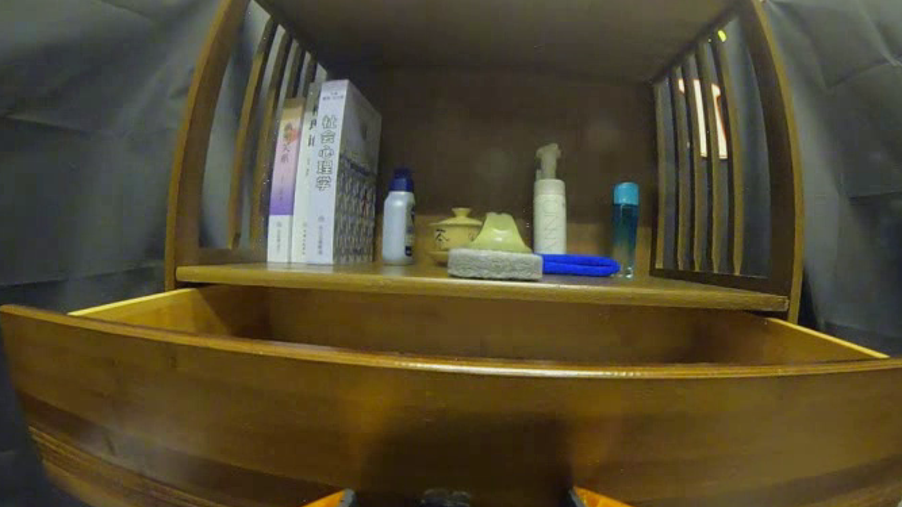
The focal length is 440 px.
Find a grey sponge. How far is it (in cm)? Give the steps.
Location: (475, 262)
Edges: (448, 261), (541, 266)
Size in the image = sqrt((541 - 448)**2 + (266 - 261)**2) = 93 px
Real size ~ 7.1 cm
Depth = focal length * real size / size in the image = 440 * 7.1 / 93 = 33.6 cm
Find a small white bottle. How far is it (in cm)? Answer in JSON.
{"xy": [402, 206], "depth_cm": 52.3}
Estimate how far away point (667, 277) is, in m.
0.573
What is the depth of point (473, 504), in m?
0.145
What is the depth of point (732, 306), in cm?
30.8
